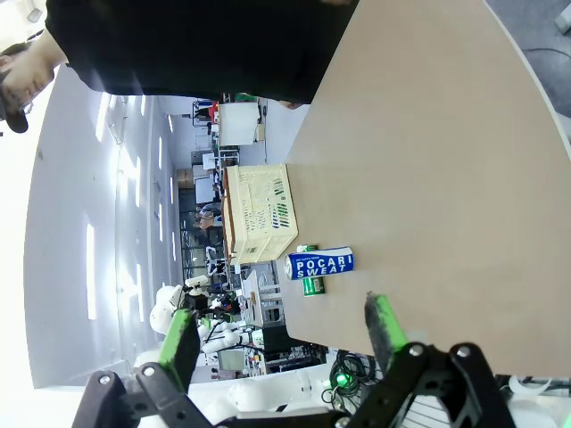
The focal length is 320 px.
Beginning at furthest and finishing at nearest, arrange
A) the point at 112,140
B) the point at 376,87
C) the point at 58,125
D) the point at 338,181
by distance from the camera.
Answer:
the point at 112,140, the point at 58,125, the point at 338,181, the point at 376,87

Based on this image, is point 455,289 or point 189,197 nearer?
point 455,289

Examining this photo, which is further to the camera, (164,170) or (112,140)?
(164,170)

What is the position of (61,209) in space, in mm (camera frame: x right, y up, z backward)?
(-2089, 106, -2447)

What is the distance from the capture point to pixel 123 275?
11.580ft

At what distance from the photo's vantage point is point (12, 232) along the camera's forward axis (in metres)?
1.738

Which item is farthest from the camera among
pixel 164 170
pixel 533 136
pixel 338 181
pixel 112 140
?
pixel 164 170

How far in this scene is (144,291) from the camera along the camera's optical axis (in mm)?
4131

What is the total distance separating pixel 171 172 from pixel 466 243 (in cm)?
480.2

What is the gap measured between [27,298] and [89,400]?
105.16 inches

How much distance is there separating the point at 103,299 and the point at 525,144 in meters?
3.678

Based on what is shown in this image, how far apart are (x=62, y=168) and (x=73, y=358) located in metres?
1.750

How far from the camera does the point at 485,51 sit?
0.252m

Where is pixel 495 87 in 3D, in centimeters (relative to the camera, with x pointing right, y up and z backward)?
(19.9, 12.8, -25.0)

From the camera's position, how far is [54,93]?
2.295 m

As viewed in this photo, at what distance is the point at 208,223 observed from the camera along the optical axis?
4.658 meters

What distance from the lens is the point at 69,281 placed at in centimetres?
245.3

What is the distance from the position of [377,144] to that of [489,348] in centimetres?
34.0

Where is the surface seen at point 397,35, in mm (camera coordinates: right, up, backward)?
(157, 271, -402)

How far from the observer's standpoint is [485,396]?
0.074 meters

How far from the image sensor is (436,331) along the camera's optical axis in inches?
14.21

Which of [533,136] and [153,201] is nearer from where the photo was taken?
[533,136]

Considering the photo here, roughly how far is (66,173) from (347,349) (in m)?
3.043
